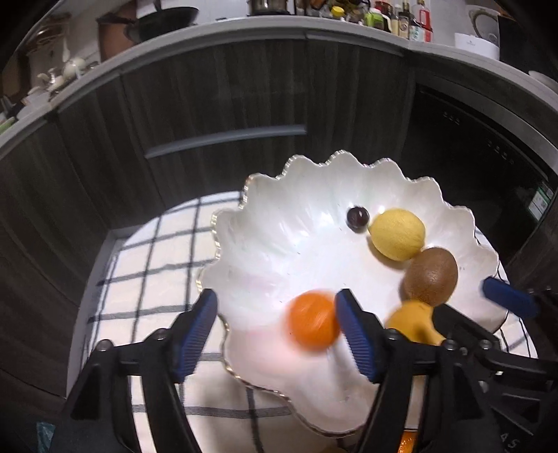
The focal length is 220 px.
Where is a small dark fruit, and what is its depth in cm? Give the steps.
Location: (357, 216)
Opposite edges: (358, 206), (358, 231)
Span in the image = 231 - 206 = 25 px
True span ≈ 2.9 cm
Distance = focal length * true span / span in the image = 220 * 2.9 / 25 = 25.5 cm
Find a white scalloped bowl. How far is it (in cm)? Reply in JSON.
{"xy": [287, 243], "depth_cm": 23.3}
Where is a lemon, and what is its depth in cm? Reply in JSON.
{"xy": [398, 233], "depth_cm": 18.5}
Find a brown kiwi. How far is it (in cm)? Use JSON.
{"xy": [431, 277], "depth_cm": 14.9}
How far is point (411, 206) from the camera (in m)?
0.232
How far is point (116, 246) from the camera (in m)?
0.884
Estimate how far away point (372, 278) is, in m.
0.204
